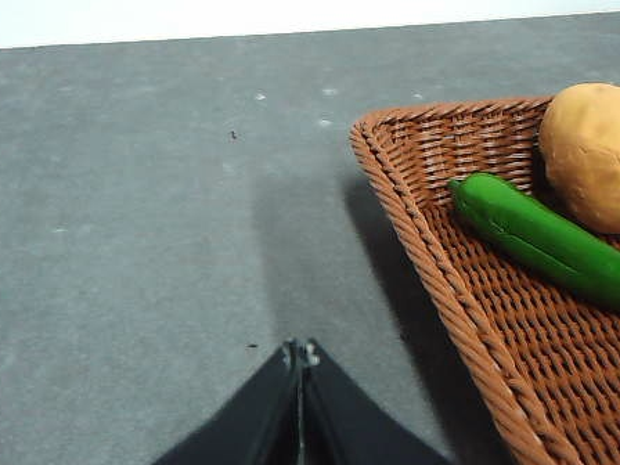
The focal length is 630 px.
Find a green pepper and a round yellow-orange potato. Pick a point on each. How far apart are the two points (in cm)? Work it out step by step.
Green pepper: at (545, 242), depth: about 31.3 cm
Round yellow-orange potato: at (608, 148), depth: about 33.1 cm
Difference across the image: about 6.3 cm
Depth difference = 33.1 - 31.3 = 1.8 cm
Total distance = sqrt(difference across the image^2 + depth difference^2) = sqrt(6.3^2 + 1.8^2) = 6.6 cm
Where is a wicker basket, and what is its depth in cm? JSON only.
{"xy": [595, 392], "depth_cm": 26.1}
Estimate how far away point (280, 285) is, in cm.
34.4
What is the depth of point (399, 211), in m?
0.286
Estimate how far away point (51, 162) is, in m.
0.472
